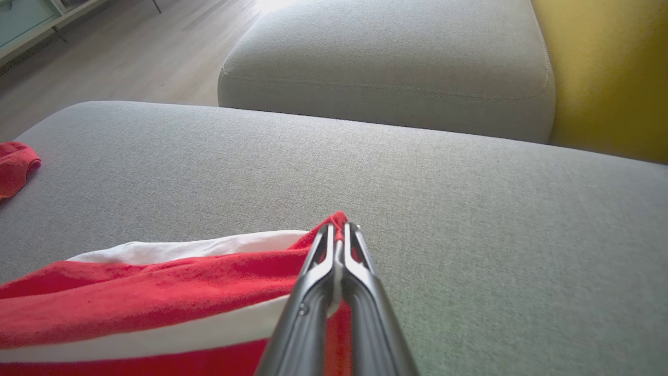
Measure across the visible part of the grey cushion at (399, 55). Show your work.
Physical span ≈ 51.2 cm
Opposite edges: (242, 38), (552, 73)
Apparent span = √((552 - 242)² + (73 - 38)²) = 312 px
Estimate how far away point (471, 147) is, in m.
0.240
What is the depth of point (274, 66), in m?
0.417
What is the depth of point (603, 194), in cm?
19.3
